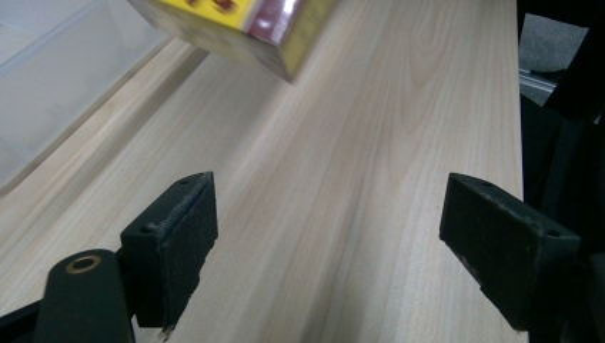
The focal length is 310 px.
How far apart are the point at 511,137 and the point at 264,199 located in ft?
0.525

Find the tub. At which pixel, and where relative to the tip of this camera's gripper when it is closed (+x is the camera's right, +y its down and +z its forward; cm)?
(64, 79), offset (-12.3, -5.0, 3.3)

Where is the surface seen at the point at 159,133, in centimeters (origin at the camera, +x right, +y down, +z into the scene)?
(-7.9, -2.1, 17.1)

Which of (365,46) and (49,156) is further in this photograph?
(365,46)

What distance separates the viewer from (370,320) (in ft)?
0.426

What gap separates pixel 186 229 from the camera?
0.075 meters

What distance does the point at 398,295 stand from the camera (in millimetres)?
136

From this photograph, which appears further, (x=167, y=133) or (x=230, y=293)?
(x=167, y=133)

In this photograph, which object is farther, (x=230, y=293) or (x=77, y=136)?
(x=77, y=136)

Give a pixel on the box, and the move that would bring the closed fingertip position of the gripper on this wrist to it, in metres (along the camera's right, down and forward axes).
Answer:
(236, 29), offset (-0.028, -0.045, -0.030)

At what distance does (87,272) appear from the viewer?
2.41 inches

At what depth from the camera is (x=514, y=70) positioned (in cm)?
23.1

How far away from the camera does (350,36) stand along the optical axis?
0.235 metres

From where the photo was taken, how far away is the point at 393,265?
14.4cm

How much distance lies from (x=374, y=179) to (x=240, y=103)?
92mm

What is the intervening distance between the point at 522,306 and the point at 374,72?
0.183 m

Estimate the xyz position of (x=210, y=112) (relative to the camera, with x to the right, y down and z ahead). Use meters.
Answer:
(-0.054, -0.035, 0.183)

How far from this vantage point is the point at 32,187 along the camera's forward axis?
14.8 centimetres

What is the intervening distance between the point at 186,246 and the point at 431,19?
273mm
